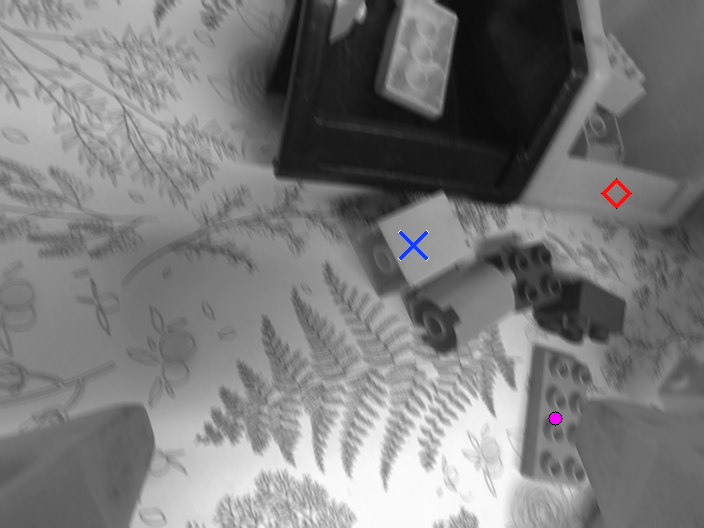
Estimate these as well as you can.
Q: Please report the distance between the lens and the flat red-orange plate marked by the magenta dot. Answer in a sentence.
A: Looking through the camera, the flat red-orange plate marked by the magenta dot is about 22 centimeters away.
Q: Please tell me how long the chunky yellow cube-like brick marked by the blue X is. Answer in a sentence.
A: Lengthwise, the chunky yellow cube-like brick marked by the blue X comes in at around 5 centimeters.
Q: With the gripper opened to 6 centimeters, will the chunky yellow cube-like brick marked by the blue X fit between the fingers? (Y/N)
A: Y
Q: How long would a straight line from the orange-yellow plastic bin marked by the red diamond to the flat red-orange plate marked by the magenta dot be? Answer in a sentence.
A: Measured in 3D, the distance from the orange-yellow plastic bin marked by the red diamond to the flat red-orange plate marked by the magenta dot is 12 centimeters.
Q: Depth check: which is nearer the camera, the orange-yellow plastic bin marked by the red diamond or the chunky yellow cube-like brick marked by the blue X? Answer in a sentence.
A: Between the orange-yellow plastic bin marked by the red diamond and the chunky yellow cube-like brick marked by the blue X, the one more in the foreground is the chunky yellow cube-like brick.
